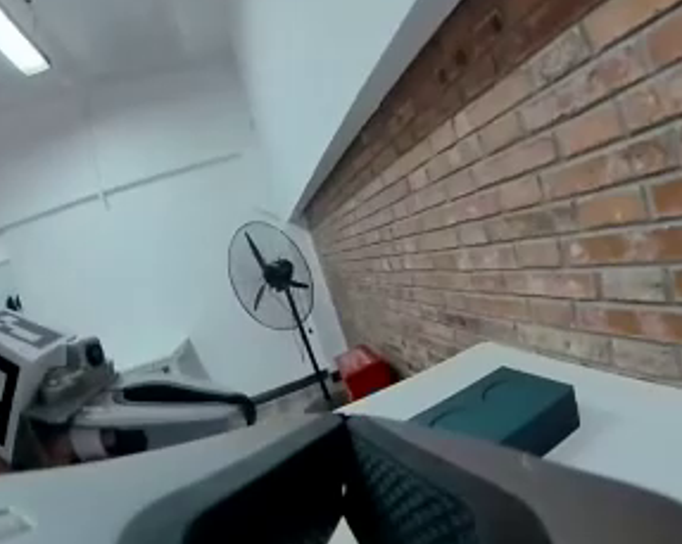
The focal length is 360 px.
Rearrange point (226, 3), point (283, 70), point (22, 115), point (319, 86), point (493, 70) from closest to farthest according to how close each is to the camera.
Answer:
point (493, 70)
point (319, 86)
point (283, 70)
point (226, 3)
point (22, 115)

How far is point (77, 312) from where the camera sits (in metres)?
2.620

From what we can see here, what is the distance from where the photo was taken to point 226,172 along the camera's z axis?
287.1 centimetres

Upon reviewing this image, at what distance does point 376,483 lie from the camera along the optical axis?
0.093 m

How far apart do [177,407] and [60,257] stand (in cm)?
328.7

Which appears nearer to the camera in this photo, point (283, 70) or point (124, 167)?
point (283, 70)

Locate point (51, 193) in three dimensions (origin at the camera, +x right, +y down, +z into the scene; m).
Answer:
(-2.484, -0.629, 2.540)

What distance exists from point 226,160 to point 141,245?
101.0cm

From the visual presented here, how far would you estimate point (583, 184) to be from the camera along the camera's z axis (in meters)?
0.464

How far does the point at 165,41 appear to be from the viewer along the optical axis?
2436 millimetres

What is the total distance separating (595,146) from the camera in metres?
0.420

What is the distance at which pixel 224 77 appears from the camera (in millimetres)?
2845

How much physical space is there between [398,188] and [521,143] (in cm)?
54.3

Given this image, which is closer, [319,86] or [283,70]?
[319,86]

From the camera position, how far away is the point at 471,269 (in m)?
0.839

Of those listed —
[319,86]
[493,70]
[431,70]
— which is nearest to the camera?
[493,70]

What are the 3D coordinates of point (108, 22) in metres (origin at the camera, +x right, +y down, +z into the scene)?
(-1.717, -1.786, 1.991)

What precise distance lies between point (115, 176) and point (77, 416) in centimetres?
316.6

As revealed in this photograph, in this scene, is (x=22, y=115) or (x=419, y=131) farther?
(x=22, y=115)

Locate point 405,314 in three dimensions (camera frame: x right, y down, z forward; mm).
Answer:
(251, 169, 1390)

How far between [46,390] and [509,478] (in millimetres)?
230

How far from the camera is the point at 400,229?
3.823ft

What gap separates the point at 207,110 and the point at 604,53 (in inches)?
122.01
